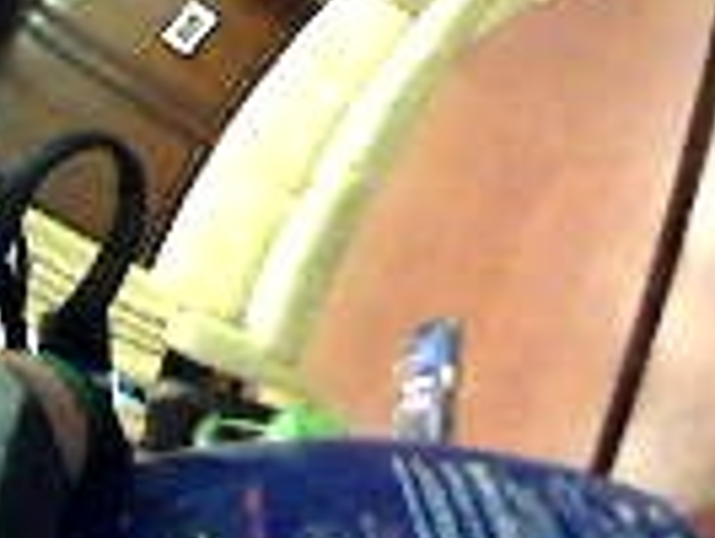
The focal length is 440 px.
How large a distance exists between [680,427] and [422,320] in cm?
29.7

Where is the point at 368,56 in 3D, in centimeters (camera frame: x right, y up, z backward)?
(-1.2, 81.6, -162.6)

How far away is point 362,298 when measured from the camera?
24.87 inches

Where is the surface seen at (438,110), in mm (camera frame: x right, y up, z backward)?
(128, 281, -748)

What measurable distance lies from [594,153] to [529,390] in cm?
20.6

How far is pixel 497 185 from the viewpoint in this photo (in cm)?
44.1

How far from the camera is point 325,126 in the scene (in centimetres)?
163.6

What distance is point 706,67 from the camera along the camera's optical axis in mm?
247

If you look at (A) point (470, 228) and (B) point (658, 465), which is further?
(A) point (470, 228)

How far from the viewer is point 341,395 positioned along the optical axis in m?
0.553

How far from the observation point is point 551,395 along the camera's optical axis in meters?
0.257

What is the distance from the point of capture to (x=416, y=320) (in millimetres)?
461

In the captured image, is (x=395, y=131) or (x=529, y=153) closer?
(x=529, y=153)

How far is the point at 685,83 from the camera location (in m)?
0.258

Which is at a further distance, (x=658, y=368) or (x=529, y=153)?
(x=529, y=153)

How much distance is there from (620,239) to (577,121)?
0.167 m

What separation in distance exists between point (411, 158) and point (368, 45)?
1117 mm

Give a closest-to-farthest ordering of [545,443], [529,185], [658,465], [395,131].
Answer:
1. [658,465]
2. [545,443]
3. [529,185]
4. [395,131]

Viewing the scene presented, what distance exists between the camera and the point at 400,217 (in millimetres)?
644

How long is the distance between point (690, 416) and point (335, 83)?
1676 millimetres

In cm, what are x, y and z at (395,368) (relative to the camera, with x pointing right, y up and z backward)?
(3.6, -10.3, -45.6)

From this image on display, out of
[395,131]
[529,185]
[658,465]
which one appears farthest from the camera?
[395,131]

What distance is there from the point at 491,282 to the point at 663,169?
176 millimetres
